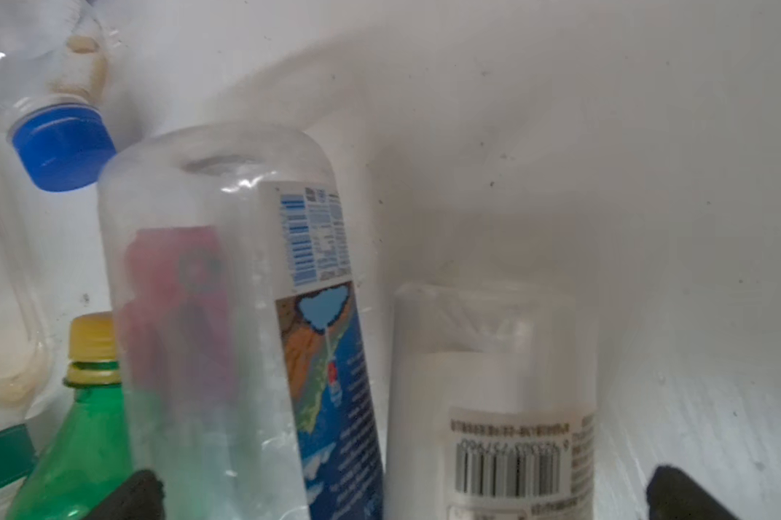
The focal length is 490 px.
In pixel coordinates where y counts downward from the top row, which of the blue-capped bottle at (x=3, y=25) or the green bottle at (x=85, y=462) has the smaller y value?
The blue-capped bottle
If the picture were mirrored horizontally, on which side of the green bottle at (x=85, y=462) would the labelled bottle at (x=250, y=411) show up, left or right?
Left
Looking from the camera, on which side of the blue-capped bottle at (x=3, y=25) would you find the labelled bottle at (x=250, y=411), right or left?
Right
